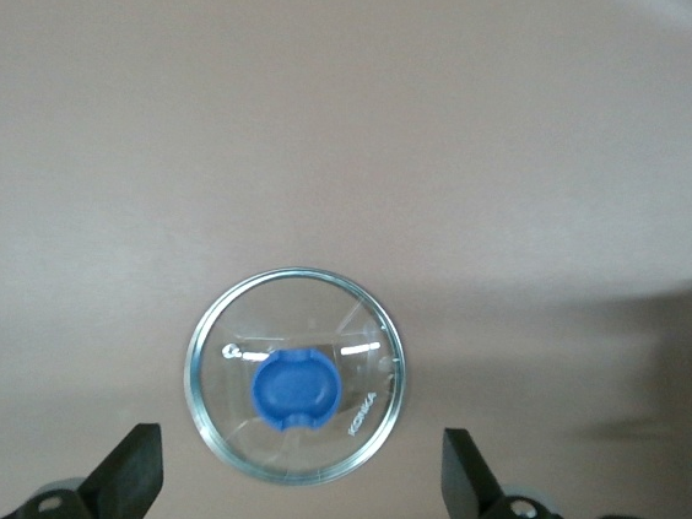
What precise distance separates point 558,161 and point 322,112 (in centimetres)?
20.1

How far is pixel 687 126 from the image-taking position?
16.25 inches

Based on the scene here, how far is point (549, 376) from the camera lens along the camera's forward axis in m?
0.393

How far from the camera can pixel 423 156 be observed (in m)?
0.393

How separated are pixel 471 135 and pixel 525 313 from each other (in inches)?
6.03

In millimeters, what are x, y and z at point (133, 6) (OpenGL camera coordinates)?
(-171, 203, -381)

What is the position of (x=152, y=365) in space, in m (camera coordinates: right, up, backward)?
(-0.153, -0.083, -0.368)

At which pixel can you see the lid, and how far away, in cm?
(296,394), 32.6 cm

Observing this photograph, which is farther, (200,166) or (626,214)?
(626,214)

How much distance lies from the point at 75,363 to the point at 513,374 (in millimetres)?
351

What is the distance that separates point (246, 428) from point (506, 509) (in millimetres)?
302

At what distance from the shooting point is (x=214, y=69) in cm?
38.4

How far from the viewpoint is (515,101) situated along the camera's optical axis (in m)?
0.402

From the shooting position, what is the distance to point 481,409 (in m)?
0.387

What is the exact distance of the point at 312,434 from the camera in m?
0.375

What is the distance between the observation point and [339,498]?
0.374 m

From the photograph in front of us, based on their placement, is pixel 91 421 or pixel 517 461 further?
pixel 517 461
